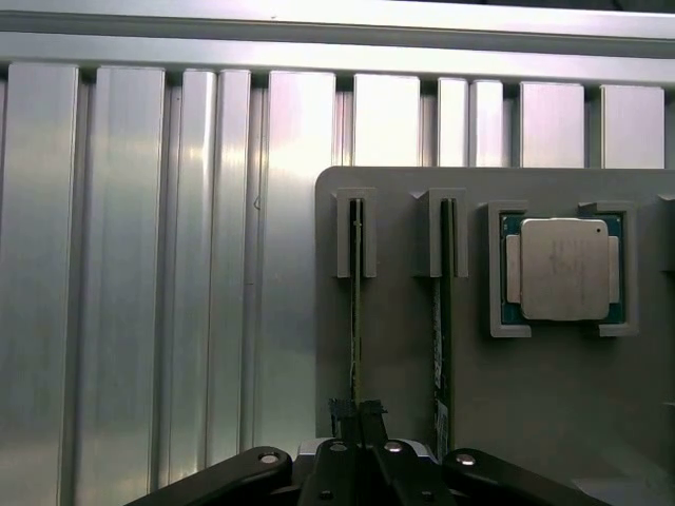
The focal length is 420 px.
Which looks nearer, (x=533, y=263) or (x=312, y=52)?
(x=533, y=263)

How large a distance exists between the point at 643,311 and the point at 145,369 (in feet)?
0.75

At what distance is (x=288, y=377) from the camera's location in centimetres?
18.6

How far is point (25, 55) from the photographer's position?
7.44 inches

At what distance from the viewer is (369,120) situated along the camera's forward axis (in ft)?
0.63

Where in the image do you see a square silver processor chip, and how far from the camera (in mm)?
(559, 269), 172 mm

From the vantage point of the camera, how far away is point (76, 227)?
188mm

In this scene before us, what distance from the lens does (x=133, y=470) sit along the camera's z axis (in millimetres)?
184

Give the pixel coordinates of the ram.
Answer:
(355, 306)

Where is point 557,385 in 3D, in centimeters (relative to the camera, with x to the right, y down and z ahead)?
(9.8, 5.7, 18.4)

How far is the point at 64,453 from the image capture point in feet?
0.60

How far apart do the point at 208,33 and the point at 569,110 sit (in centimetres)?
17.5

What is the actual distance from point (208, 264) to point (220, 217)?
0.02 m

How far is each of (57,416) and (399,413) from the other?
0.15 metres

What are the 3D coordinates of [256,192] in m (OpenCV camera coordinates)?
(-0.037, -0.030, 0.192)

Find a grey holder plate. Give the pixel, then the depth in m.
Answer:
[401, 358], 0.181 m

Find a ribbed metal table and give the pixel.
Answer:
[137,264]

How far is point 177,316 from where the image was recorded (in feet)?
0.62

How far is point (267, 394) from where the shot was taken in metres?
0.19

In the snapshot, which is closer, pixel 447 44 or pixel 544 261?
pixel 544 261
